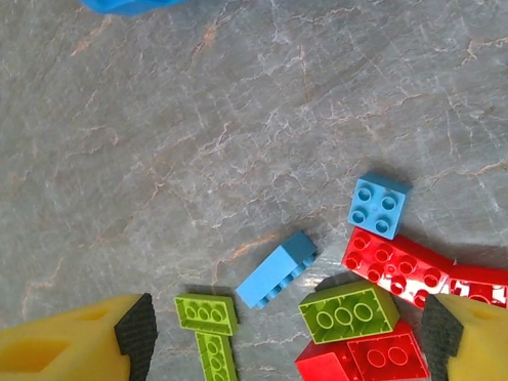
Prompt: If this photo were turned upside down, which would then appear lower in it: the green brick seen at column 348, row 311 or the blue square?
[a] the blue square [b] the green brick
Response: [a] the blue square

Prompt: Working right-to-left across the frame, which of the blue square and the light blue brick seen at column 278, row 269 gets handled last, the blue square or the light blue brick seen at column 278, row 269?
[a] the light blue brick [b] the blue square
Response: [a] the light blue brick

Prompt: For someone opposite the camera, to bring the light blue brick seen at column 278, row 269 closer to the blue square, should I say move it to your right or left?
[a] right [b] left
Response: [b] left

